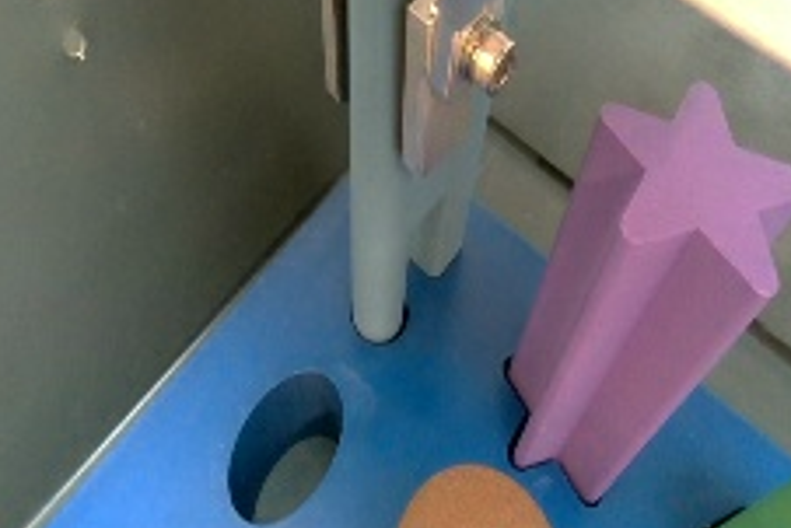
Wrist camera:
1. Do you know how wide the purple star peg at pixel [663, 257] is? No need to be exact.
5 cm
